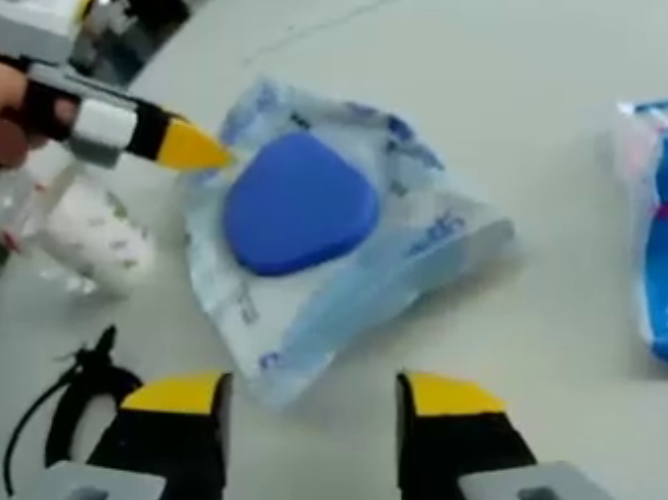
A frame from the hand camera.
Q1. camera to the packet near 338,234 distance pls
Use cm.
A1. Looks like 17.5 centimeters.

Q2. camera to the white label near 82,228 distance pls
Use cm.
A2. Looks like 21.3 centimeters.

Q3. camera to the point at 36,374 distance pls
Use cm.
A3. Looks like 27.2 centimeters.

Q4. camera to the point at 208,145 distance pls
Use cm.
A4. Looks like 22.4 centimeters.

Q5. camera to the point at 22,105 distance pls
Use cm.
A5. Looks like 16.3 centimeters.

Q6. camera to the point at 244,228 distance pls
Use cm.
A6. Looks like 21.2 centimeters.

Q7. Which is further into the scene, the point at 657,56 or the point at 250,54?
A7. It would be the point at 250,54.

